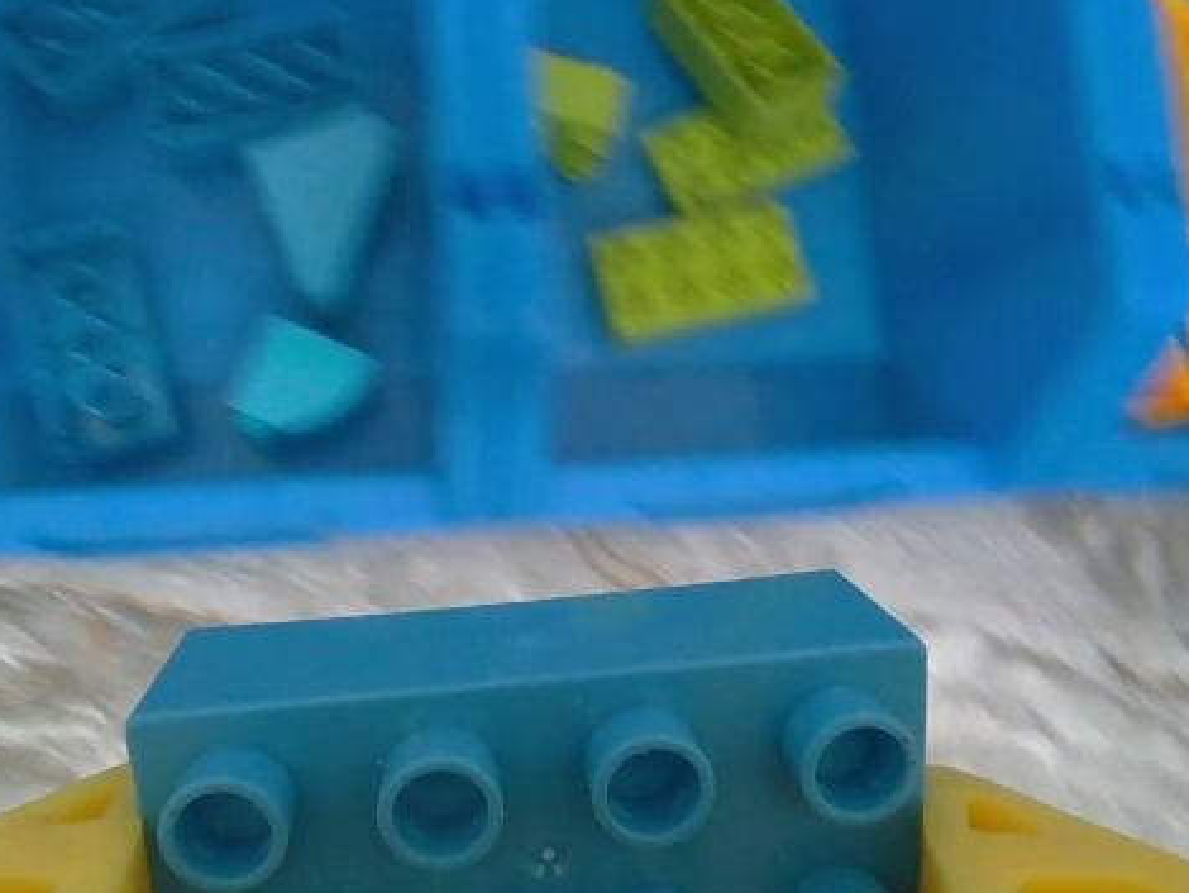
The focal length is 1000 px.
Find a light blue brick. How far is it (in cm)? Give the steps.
Position in the image: (469, 820)
Edge pixels: (151, 854), (920, 784)
Size in pixels = √((920 - 151)² + (854 - 784)²) = 772 px
Real size ≈ 6.2 cm
Distance = focal length × real size / size in pixels = 1000 × 6.2 / 772 = 8.0 cm
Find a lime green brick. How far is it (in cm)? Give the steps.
Position in the image: (717, 269)
Edge pixels: (601, 292), (801, 247)
Size in pixels = √((801 - 601)² + (292 - 247)²) = 205 px
Real size ≈ 6.6 cm
Distance = focal length × real size / size in pixels = 1000 × 6.6 / 205 = 32.2 cm
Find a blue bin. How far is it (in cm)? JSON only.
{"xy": [998, 246], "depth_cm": 25.8}
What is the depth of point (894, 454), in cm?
27.0
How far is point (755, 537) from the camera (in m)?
0.320
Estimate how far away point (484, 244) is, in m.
0.207
